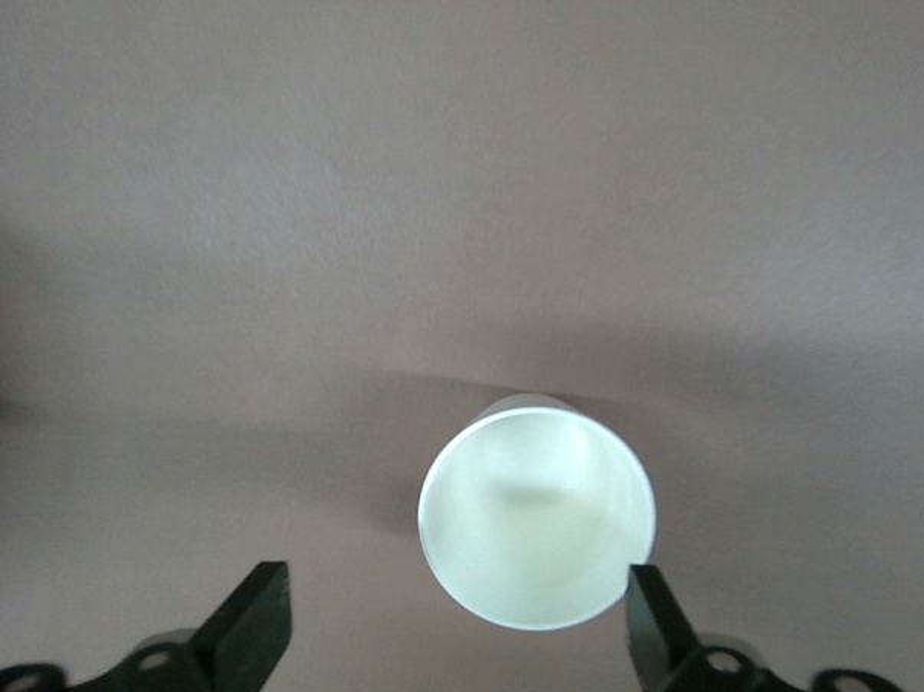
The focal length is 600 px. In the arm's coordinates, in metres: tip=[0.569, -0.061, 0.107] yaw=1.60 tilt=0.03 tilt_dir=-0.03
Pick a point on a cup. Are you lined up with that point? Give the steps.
Cup: at (540, 512)
Where the gripper would land: (473, 479)
Gap right in the picture ≈ 0.031 m
Gap up in the picture ≈ -0.014 m
Picture right, in the arm's axes = (cos(yaw), sin(yaw)) = (cos(1.60), sin(1.60)) = (-0.029, 1.000)
Picture up, in the arm's axes = (-sin(yaw), cos(yaw)) = (-1.000, -0.029)
Move = gap right * picture right + gap up * picture up = 0.031 * (-0.029, 1.000) + (-0.014) * (-1.000, -0.029) = (0.013, 0.031) m
New position = tip + move = (0.569, -0.061) + (0.013, 0.031) = (0.582, -0.030) m
Length of the move = sqrt(0.013^2 + 0.031^2) = 0.034 m
Lined up (within 0.02 m)? 0.034 >= 0.02, so no
